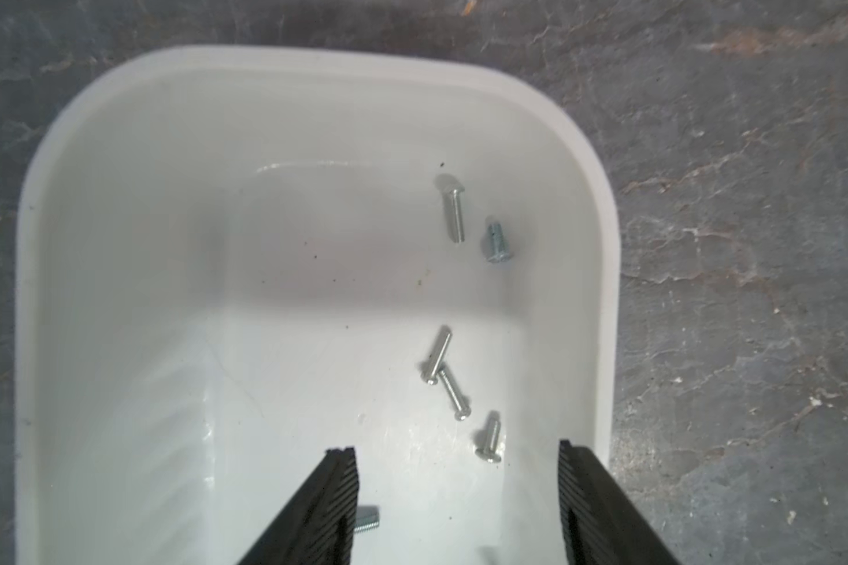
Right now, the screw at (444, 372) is 0.076 m from the gripper tips.
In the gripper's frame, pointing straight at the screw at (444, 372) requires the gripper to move down.
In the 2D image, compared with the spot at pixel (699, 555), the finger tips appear higher.
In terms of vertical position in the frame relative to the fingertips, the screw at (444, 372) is further up.
